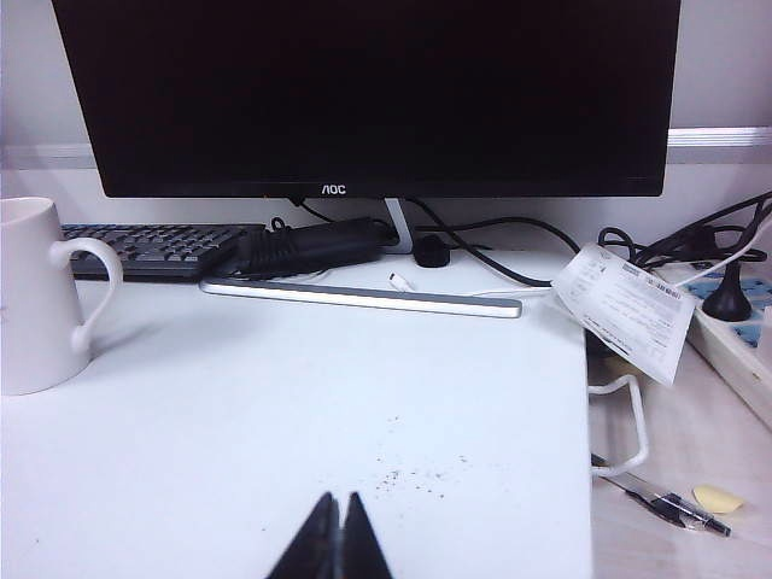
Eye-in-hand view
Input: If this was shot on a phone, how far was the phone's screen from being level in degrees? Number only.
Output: 66
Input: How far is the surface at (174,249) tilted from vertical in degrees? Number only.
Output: 88
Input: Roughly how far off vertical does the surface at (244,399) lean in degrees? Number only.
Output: 90
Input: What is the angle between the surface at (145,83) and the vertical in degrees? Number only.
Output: 1
